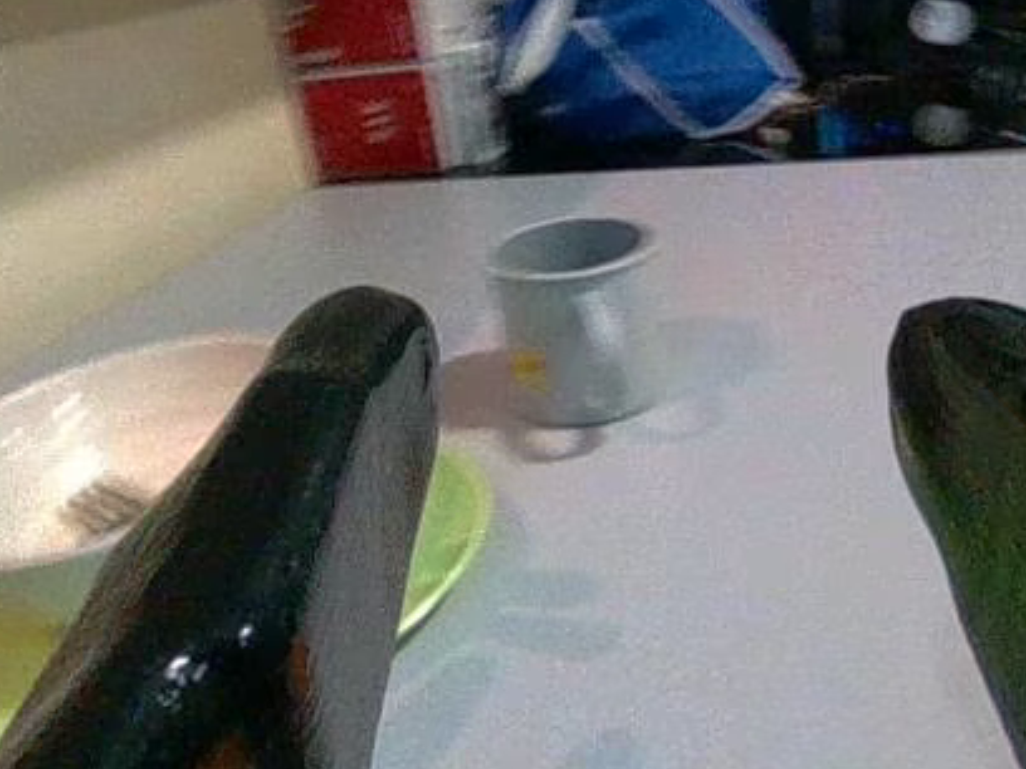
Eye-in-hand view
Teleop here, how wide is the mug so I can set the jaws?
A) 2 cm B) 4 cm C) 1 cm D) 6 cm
D

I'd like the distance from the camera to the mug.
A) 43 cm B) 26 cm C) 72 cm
A

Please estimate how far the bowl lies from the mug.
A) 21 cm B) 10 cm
A

